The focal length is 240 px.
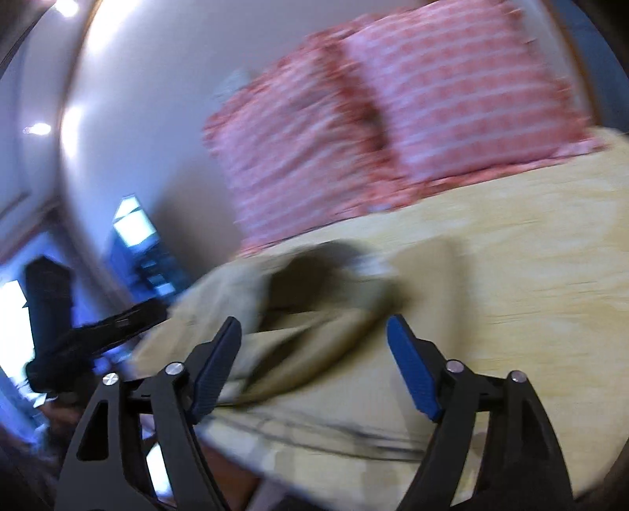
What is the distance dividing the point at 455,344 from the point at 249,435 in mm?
184

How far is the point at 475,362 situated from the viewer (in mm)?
118

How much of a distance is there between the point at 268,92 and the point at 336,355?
1.940ft

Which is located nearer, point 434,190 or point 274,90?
point 434,190

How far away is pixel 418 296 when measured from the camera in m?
0.181

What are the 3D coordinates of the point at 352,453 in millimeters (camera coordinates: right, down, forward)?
(25, 126, 116)

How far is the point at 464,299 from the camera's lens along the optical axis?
16.8 cm

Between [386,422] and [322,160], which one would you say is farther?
[322,160]

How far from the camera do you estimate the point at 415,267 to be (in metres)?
0.206

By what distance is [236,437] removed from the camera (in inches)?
6.57

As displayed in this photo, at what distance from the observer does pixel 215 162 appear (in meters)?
0.746

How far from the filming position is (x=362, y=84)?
0.424 m

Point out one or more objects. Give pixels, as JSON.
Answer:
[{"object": "pants", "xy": [283, 307]}]

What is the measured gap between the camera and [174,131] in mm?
728

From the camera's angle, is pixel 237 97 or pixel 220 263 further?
pixel 220 263

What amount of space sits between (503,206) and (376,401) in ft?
0.875

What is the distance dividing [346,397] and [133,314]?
0.174 metres

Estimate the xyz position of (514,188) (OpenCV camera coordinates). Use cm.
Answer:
(27.9, -9.4, 23.9)
